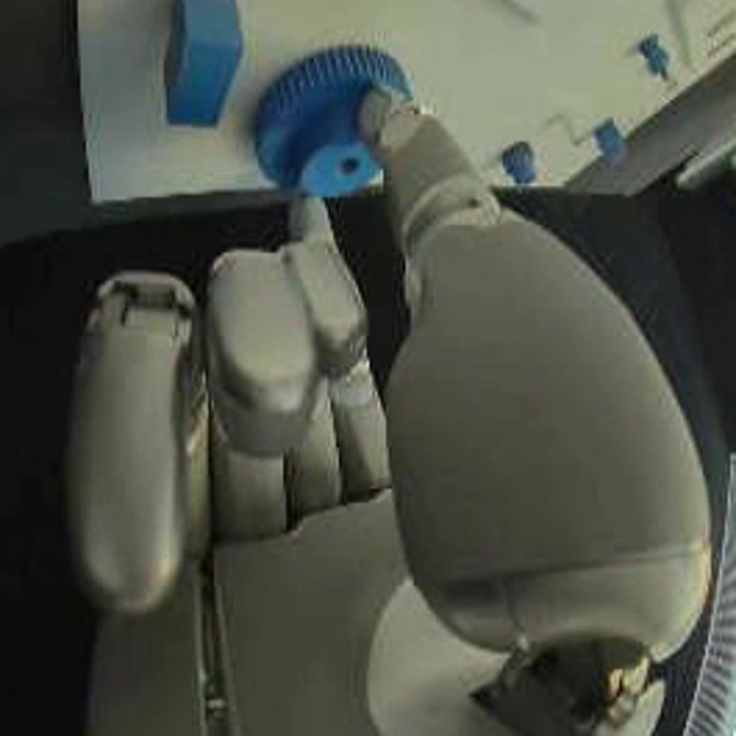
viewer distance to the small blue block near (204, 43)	6 centimetres
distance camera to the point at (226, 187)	15 centimetres
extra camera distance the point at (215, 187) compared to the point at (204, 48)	9 centimetres
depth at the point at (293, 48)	10 centimetres
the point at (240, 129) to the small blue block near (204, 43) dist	7 centimetres
